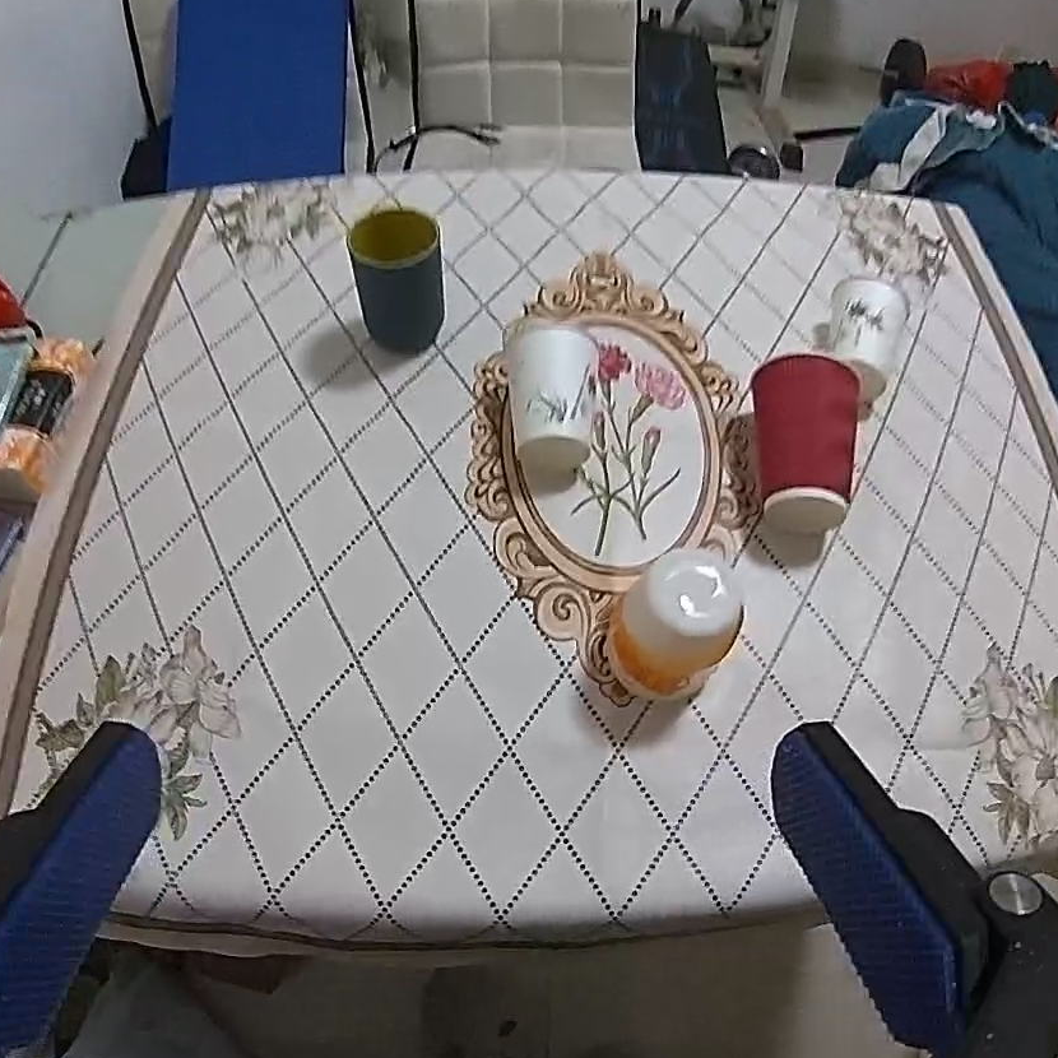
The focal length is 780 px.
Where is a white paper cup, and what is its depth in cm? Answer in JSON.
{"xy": [550, 399], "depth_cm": 54.1}
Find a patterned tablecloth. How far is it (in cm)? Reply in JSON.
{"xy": [330, 607], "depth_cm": 52.9}
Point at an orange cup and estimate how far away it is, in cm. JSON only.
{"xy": [674, 626], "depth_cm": 41.7}
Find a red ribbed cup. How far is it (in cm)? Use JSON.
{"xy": [804, 444], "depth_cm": 50.5}
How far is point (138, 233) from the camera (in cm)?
76.6
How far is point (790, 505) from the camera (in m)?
0.505
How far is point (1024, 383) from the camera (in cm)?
61.1
